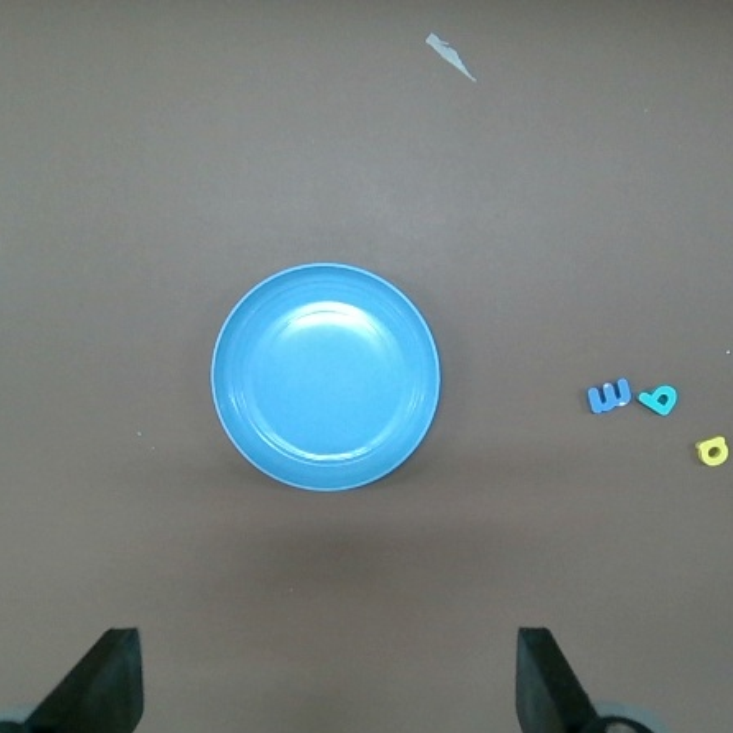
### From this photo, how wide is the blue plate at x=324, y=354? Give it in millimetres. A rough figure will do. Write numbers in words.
one hundred ninety-eight millimetres

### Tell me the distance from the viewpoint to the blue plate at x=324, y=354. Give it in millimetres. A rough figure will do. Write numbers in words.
five hundred sixty-three millimetres

